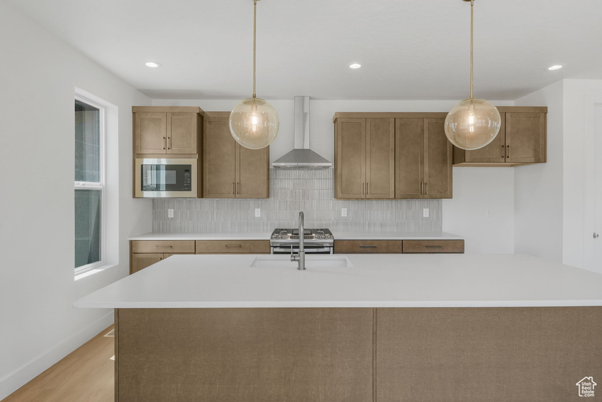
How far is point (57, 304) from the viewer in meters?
2.61

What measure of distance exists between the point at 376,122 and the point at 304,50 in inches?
58.5

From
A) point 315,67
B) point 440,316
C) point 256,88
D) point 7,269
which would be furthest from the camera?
point 256,88

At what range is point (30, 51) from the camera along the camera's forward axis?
2346mm

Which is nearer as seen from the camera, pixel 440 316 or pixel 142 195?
pixel 440 316

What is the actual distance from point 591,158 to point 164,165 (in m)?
4.73

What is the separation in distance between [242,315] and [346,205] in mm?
2903

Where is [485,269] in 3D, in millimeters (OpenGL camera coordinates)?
(1159, -428, -2068)

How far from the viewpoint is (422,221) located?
432 cm

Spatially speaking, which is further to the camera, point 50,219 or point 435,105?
point 435,105

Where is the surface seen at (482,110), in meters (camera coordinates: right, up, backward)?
(1.05, 0.53, -1.92)

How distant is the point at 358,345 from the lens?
1.61 metres

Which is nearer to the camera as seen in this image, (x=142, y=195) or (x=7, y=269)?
(x=7, y=269)

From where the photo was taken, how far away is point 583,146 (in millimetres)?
3533

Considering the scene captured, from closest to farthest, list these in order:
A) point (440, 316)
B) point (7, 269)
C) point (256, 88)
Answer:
point (440, 316) < point (7, 269) < point (256, 88)

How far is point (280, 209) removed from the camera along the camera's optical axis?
4.34 m

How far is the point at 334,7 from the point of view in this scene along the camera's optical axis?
218 centimetres

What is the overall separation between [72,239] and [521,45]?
13.4 feet

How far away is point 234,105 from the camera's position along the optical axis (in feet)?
14.1

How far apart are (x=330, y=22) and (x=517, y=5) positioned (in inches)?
47.9

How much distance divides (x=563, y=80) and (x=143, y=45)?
4174 millimetres

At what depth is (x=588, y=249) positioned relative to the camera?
3.56 m

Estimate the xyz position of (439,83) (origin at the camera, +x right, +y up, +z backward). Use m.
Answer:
(1.53, 1.30, -3.64)
